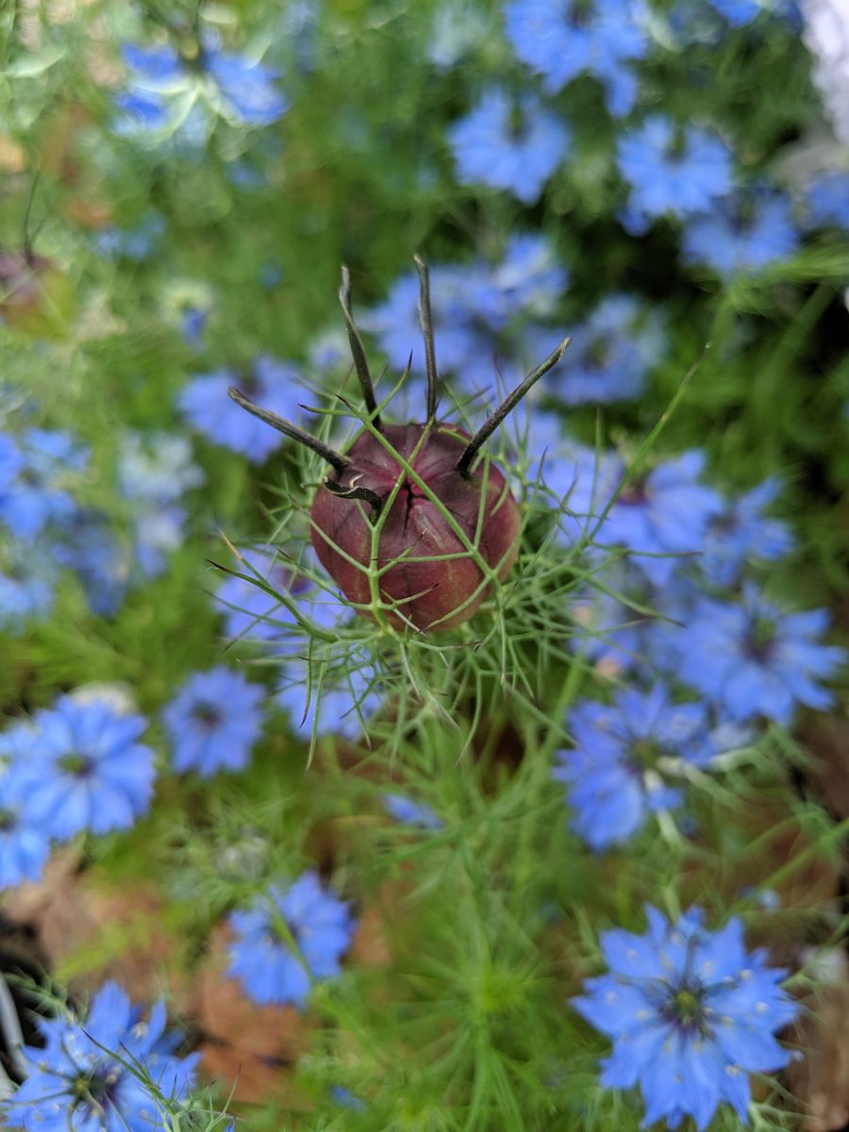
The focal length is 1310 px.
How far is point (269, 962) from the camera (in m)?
0.229
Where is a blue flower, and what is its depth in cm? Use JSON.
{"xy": [628, 760], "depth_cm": 23.0}
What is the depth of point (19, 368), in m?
0.278
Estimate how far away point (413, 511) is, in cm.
15.9
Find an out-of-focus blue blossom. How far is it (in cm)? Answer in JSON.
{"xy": [194, 91], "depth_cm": 27.3}
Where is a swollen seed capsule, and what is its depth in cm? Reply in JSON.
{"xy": [420, 509], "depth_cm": 15.9}
